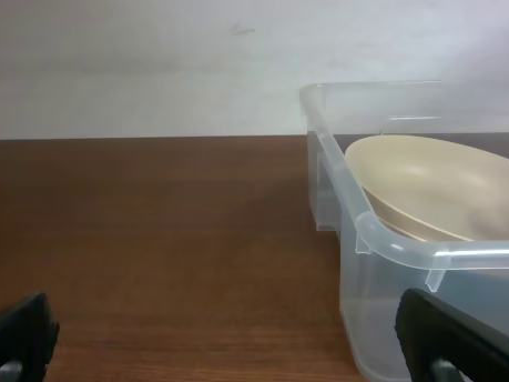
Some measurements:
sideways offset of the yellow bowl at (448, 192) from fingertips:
9.2 in right
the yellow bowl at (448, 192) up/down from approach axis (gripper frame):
4.1 in down
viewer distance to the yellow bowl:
15.0 in
